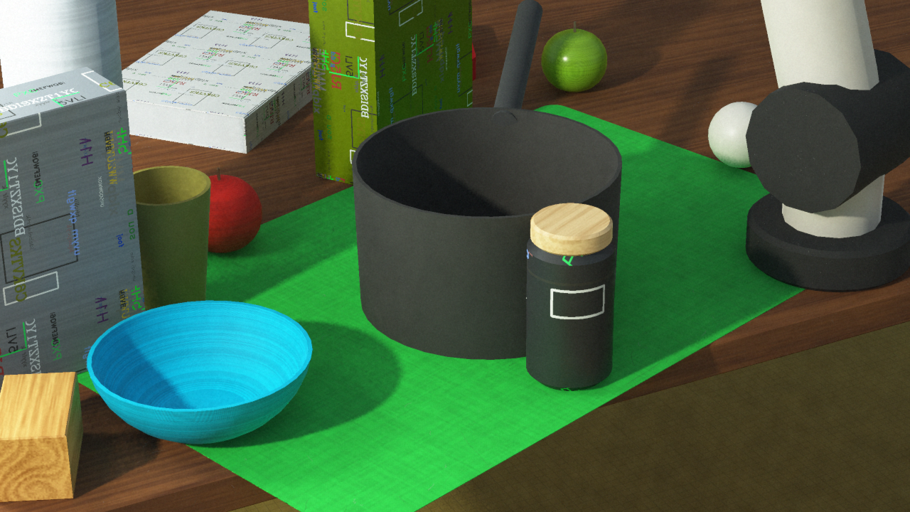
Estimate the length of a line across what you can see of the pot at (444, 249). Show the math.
Actual size ≈ 22.7 cm
Edges: (367, 318), (587, 125)
Size in the image = sqrt((587 - 367)^2 + (318 - 125)^2) = 293 px
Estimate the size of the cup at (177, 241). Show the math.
Actual size ≈ 10.4 cm
Edges: (171, 166), (182, 302)
Size in the image = sqrt((182 - 171)^2 + (302 - 166)^2) = 136 px
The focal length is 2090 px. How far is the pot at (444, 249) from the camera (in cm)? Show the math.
Depth = focal length * actual size / size in the image = 2090 * 22.7 / 293 = 161.9 cm
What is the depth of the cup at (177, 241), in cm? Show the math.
Depth = focal length * actual size / size in the image = 2090 * 10.4 / 136 = 159.8 cm
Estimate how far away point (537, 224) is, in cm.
143.2
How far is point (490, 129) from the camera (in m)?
1.640
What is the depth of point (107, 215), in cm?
146.4
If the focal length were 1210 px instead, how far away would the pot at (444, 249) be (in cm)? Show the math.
Depth = focal length * actual size / size in the image = 1210 * 22.7 / 293 = 93.7 cm
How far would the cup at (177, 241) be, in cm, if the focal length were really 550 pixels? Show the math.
Depth = focal length * actual size / size in the image = 550 * 10.4 / 136 = 42.1 cm
